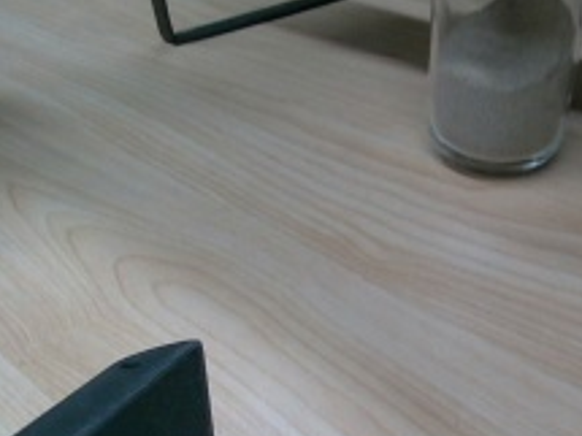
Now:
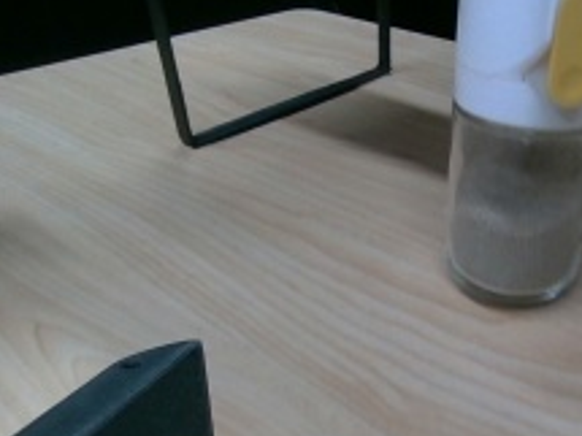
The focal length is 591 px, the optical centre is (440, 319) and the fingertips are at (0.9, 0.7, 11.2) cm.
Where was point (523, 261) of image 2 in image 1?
[505, 120]
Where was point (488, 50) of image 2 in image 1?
out of view
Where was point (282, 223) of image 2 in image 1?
[264, 107]
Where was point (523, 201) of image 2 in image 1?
[506, 58]
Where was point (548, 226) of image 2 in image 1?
[530, 80]
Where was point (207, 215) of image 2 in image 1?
[187, 100]
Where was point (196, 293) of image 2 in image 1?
[174, 162]
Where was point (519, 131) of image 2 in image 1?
out of view
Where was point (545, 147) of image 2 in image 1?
out of view
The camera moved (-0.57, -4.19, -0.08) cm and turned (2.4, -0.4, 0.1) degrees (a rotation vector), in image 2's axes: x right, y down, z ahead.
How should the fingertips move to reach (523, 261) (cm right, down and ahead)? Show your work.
In image 1: (505, 120)
Lens distortion: small
With the camera's turn undone = (505, 120) rotated by (-2.4, 0.4, -0.1) degrees = (508, 147)
Parallax in y = 147 - 261 = -114 px
Pixels from centre = 147 - 319 = -172 px
Depth = (focal length · move down - pixels from centre · move ahead) / parallax = (591 · (-4.19) - (-172) · (-0.08)) / (-114) = (-2476.29 - 13.76) / (-114) = -2490.05 / (-114) = 21.8 cm
Right of the camera = (x - centre x) · depth / focal length = (523 - 440) · 21.8 / 591 = 3.1 cm
Down from the camera = (y - centre y) · depth / focal length = (261 - 319) · 21.8 / 591 = -2.1 cm
From the fingertips = (right, down, depth) - fingertips = (3.1, -2.1, 21.8) - (0.9, 0.7, 11.2) = (2.2, -2.8, 10.6) cm
Between the fingers? no
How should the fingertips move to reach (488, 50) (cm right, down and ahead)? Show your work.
In image 1: out of view, so can't triangulate
Depth by eye ≈ 17.4 cm
Right of the camera = (x - centre x) · depth / focal length = (488 - 440) · 17.4 / 591 = 1.4 cm
Down from the camera = (y - centre y) · depth / focal length = (50 - 319) · 17.4 / 591 = -7.9 cm
From the fingertips = (right, down, depth) - fingertips = (1.4, -7.9, 17.4) - (0.9, 0.7, 11.2) = (0.5, -8.6, 6.2) cm
Between the fingers? no
